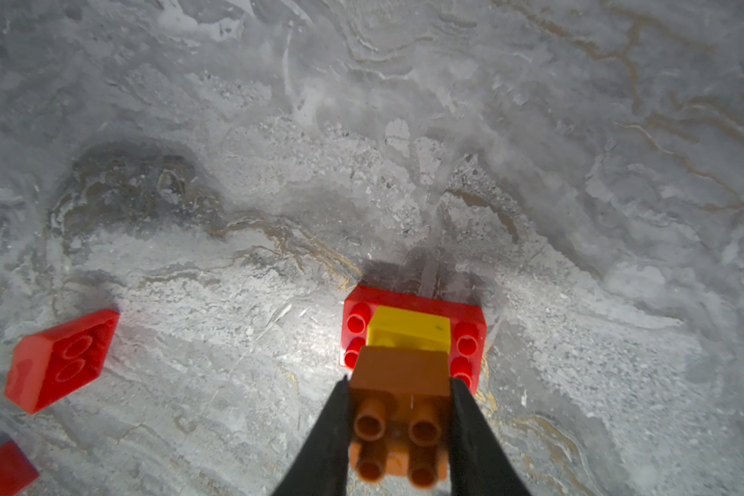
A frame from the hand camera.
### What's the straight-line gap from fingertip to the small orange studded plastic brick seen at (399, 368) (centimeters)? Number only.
1.2

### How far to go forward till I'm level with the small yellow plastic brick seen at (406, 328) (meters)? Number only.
0.019

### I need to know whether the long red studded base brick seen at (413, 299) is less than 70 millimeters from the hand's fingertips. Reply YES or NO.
YES

